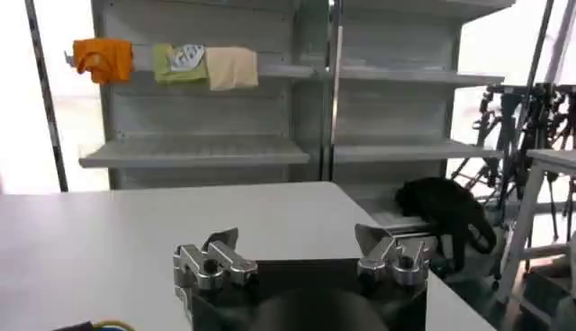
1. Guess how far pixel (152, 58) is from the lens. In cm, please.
109.8 cm
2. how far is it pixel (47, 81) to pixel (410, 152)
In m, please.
1.451 m
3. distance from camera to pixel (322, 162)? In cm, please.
122.0 cm
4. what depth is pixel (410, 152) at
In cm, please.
142.6 cm
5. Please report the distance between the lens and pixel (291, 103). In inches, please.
62.7 in
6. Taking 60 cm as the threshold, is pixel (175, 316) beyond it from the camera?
nope
